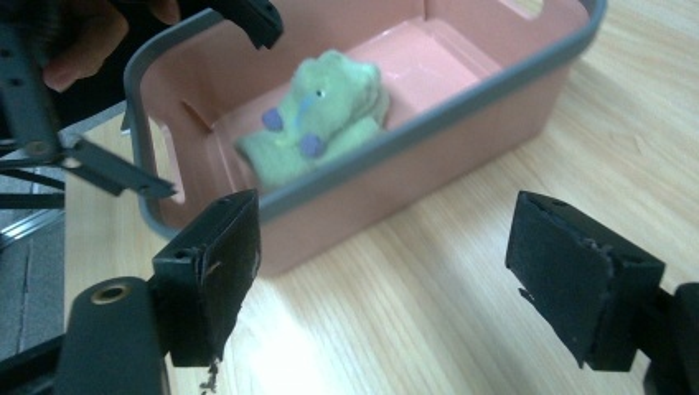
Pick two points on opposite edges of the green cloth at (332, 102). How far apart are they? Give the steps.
True size ≈ 11.0 cm
Edges: (245, 157), (380, 73)
Size in the image = √((380 - 245)² + (157 - 73)²) = 159 px
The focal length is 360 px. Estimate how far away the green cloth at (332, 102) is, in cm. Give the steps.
Distance = focal length × true size / size in the image = 360 × 11.0 / 159 = 24.9 cm
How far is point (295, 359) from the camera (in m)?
0.21
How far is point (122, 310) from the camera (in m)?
0.06
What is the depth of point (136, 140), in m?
0.21
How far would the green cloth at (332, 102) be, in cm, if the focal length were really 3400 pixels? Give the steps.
Distance = focal length × true size / size in the image = 3400 × 11.0 / 159 = 235.2 cm
